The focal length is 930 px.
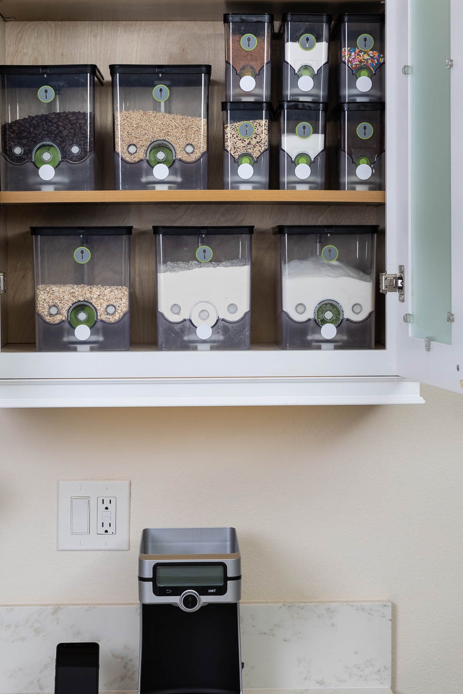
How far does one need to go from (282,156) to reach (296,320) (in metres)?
0.27

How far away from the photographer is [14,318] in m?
1.62

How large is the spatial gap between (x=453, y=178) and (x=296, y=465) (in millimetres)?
642

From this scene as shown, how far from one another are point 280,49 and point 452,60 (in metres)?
0.34

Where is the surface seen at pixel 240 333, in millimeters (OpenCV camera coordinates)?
(14, -23, 1498)

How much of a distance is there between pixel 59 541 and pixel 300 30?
98 cm

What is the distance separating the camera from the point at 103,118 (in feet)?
5.24

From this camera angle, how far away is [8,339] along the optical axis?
1.60 m

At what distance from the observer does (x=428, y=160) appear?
4.49 ft

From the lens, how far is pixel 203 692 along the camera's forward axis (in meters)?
1.47

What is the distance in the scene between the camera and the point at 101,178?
1585 mm

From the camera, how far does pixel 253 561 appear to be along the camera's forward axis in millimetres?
1701

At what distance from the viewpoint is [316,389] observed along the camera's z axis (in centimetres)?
147

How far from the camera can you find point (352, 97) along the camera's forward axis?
4.85 feet

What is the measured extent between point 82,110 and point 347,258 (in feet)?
1.60

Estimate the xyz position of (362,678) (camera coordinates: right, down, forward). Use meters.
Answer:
(0.23, 0.58, 1.68)

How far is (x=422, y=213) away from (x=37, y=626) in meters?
0.97

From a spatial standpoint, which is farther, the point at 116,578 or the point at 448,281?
the point at 116,578

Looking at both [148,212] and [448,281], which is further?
[148,212]

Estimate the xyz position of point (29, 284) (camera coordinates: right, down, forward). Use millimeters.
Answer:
(-349, -110, 1608)
